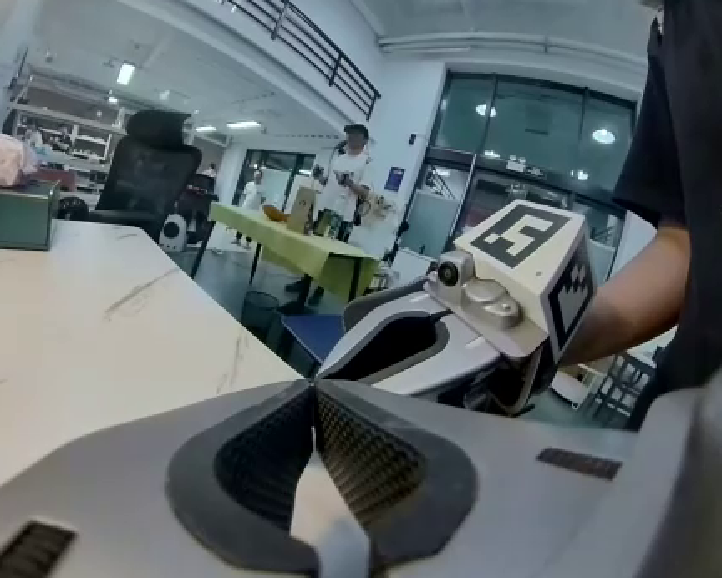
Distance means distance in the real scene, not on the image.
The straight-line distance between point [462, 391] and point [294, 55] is 4.28 meters.
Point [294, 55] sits 2.62 meters from the camera.
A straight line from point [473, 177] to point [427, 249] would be 1.49 meters long.
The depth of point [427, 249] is 4.49 meters.
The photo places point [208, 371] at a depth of 0.17 meters.
